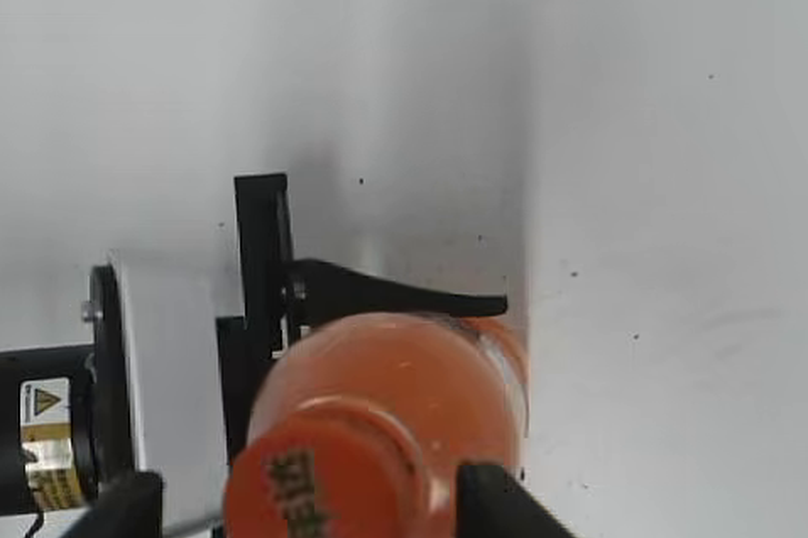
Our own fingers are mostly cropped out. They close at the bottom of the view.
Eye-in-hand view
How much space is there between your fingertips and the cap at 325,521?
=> 2 mm.
